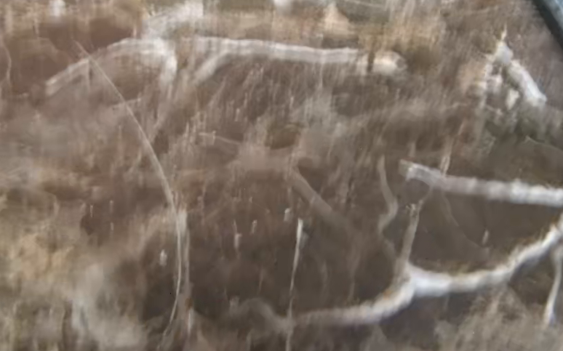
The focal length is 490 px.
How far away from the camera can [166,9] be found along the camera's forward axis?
0.23m

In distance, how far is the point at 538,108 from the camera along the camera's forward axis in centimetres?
25.0

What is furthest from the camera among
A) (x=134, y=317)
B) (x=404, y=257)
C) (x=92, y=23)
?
(x=92, y=23)

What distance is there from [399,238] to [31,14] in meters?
0.19

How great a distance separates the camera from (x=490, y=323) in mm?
193

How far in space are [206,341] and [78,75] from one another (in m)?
0.12

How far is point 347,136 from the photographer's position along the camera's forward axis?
219 millimetres

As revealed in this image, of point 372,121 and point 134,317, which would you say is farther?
point 372,121

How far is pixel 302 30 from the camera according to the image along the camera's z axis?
24.3 cm

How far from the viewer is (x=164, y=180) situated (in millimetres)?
193

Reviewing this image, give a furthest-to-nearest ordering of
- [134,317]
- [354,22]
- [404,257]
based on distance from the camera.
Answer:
[354,22] → [404,257] → [134,317]

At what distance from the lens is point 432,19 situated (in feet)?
0.87

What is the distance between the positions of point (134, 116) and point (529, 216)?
17.5 centimetres

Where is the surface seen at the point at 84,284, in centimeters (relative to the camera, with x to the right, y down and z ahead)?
(-6.8, 3.4, 17.0)

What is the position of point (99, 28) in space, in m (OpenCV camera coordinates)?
(-0.085, -0.064, 0.219)

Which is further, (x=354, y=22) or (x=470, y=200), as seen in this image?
(x=354, y=22)

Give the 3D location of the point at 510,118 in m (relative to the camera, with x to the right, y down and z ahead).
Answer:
(0.113, -0.028, 0.243)

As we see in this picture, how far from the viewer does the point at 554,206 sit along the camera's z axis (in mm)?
223

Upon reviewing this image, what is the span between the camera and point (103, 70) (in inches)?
8.26

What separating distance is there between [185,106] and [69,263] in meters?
0.07

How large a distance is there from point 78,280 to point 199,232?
0.04 m

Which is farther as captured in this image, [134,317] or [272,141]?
[272,141]

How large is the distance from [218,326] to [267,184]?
5.5 centimetres
